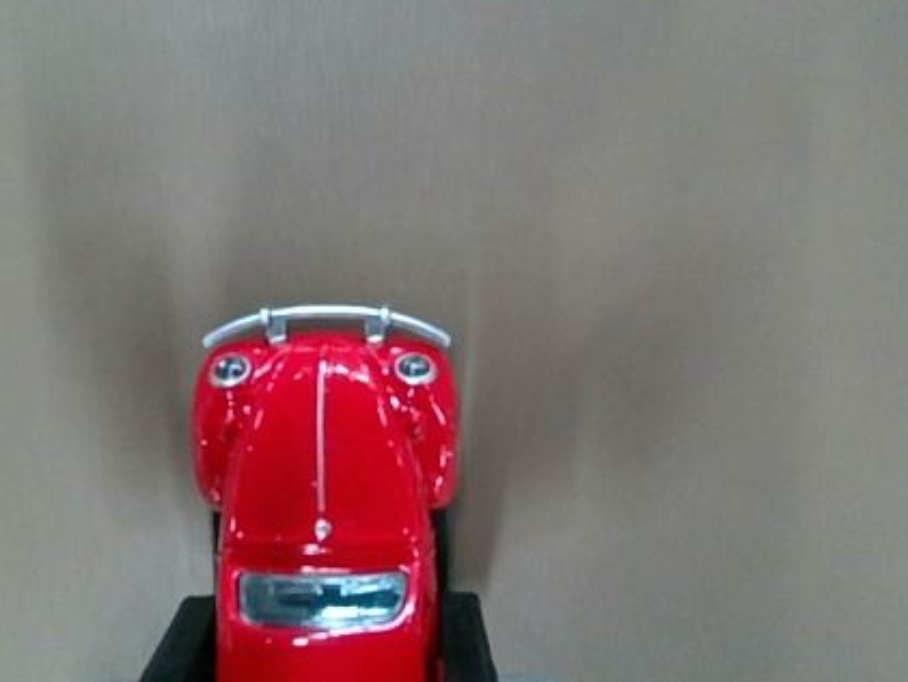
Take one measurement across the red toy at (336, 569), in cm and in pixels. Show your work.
Actual span ≈ 3.5 cm
Edges: (218, 569), (438, 569)
Span in pixels = 438 - 218 = 220 px
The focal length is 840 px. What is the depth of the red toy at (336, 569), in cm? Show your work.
Distance from the camera = focal length × actual span / span in pixels = 840 × 3.5 / 220 = 13.4 cm
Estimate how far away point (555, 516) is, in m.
0.162
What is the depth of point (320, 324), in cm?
15.2
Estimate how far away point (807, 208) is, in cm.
15.2
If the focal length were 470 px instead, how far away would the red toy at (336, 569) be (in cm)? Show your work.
Distance from the camera = focal length × actual span / span in pixels = 470 × 3.5 / 220 = 7.5 cm
